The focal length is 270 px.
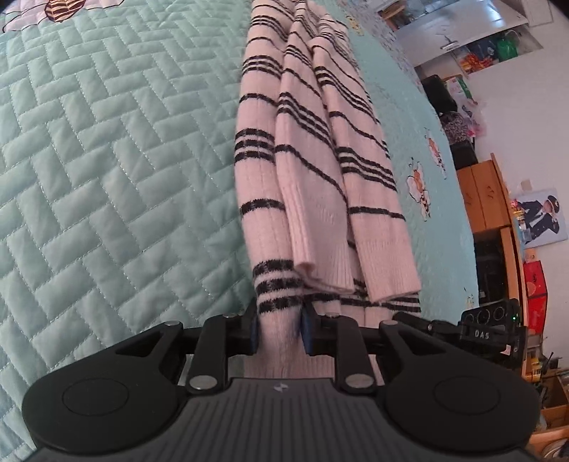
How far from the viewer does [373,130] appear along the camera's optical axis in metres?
0.257

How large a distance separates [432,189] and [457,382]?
526 millimetres

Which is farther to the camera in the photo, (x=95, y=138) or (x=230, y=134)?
(x=230, y=134)

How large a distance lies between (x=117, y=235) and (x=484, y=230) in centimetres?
155.8

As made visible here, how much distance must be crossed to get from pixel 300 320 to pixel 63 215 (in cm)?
12.4

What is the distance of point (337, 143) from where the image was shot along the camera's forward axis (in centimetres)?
20.7

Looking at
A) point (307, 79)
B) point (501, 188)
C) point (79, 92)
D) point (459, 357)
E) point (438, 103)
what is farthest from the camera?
point (438, 103)

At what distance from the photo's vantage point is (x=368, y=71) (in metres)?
0.427

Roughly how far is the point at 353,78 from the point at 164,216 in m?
0.270

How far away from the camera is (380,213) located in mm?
218

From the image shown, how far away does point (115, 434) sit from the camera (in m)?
0.035

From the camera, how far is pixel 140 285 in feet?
0.347

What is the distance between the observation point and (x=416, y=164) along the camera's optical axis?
1.441ft

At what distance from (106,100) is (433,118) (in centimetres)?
102.4

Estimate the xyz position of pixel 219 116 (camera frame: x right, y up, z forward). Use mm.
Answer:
(-41, 82, 158)

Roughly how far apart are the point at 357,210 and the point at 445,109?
1.941 metres

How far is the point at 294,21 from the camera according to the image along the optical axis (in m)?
0.220

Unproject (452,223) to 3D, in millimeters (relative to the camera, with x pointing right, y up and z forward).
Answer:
(421, 41, 547)

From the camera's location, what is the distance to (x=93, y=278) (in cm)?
9.2

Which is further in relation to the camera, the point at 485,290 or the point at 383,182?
the point at 485,290

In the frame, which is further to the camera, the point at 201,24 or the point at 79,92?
the point at 201,24

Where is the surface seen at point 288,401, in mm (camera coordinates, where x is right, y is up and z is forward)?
(2, -37, 53)

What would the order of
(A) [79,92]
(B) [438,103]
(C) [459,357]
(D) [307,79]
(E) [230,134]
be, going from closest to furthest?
(C) [459,357]
(A) [79,92]
(E) [230,134]
(D) [307,79]
(B) [438,103]
